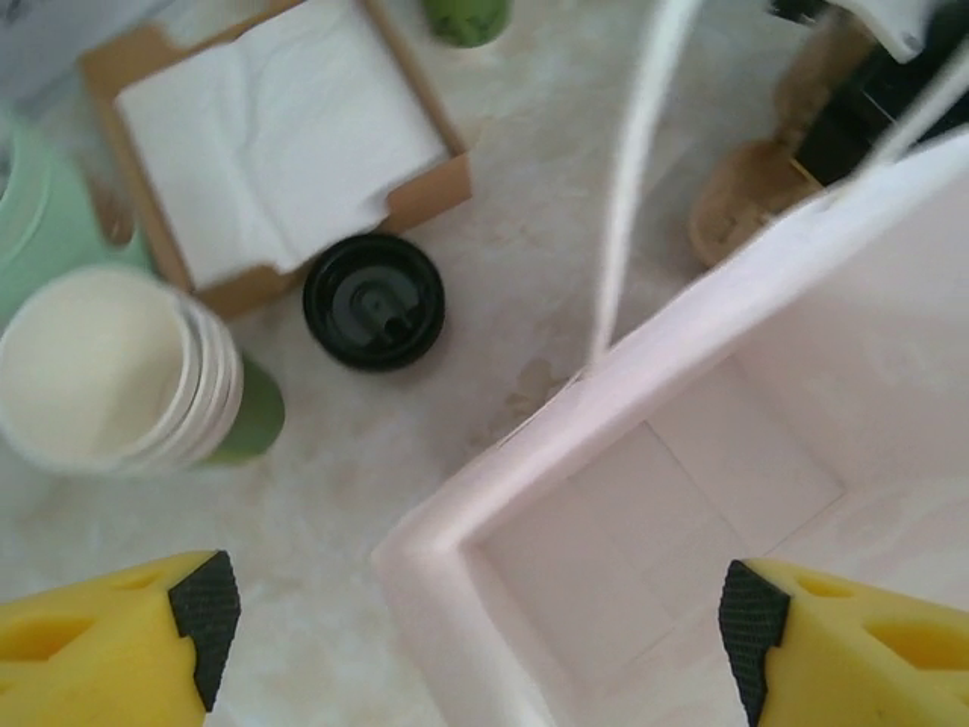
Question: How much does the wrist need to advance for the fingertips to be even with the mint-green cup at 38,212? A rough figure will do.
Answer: 9 in.

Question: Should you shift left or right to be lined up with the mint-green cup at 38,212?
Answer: Left.

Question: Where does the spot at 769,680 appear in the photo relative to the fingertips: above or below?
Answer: Below.

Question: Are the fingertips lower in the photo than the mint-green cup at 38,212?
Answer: Yes.

